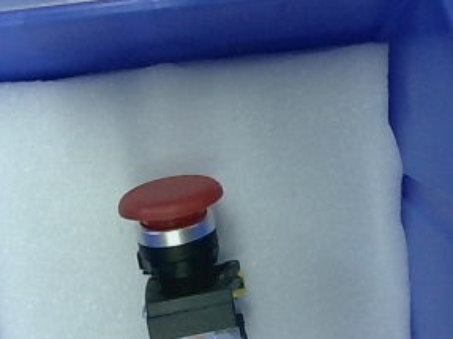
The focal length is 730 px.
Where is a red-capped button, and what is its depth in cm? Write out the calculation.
Position in the image: (166, 204)
Endpoints: (121, 213), (221, 193)
Size in the image = √((221 − 121)² + (213 − 193)²) = 102 px
Real size ≈ 3.6 cm
Depth = focal length × real size ÷ size in the image = 730 × 3.6 ÷ 102 = 25.8 cm
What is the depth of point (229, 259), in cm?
28.8
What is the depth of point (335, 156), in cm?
28.1
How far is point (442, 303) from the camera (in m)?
0.251
